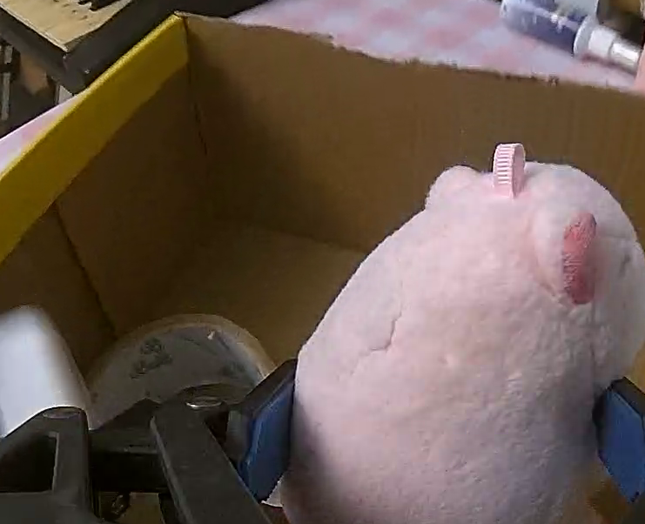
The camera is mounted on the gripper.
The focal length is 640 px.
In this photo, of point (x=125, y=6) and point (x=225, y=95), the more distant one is point (x=125, y=6).
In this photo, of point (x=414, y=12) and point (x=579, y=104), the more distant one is point (x=414, y=12).
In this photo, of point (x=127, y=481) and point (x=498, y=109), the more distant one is point (x=498, y=109).
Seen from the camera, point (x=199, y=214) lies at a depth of 0.314 meters.
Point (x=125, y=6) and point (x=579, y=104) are 0.407 meters apart.
